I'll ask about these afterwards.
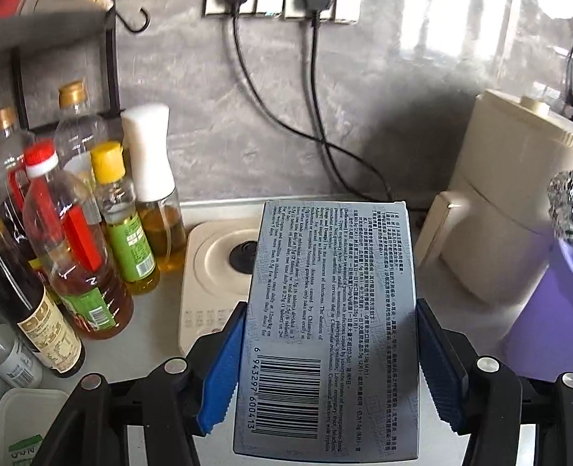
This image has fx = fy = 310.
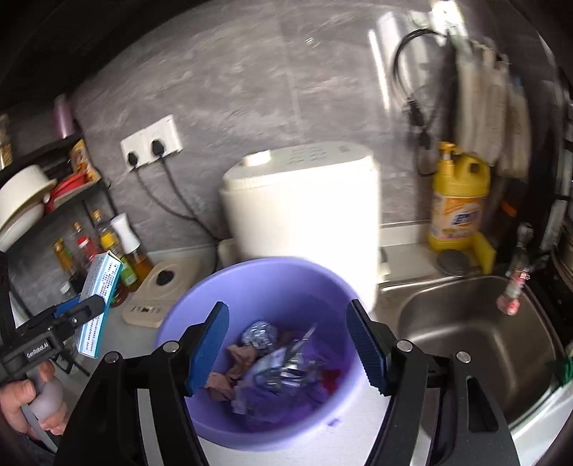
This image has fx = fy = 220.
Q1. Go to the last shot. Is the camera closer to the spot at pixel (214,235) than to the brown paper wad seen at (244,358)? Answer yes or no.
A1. No

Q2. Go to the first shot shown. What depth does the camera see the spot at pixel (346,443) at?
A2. Looks like 8.4 centimeters.

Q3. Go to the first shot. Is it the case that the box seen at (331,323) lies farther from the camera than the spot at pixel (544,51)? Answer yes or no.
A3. No

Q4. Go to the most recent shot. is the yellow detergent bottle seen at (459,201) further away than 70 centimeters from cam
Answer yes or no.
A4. No

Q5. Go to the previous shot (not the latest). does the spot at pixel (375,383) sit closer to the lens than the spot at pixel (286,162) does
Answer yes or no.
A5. Yes

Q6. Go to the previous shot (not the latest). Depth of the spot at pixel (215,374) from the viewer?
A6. Its depth is about 8.1 centimeters.

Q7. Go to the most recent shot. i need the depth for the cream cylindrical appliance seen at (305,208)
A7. I'd say 21.9 centimeters.

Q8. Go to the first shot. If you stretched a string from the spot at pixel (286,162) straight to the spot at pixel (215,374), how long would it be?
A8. Looks like 35.8 centimeters.

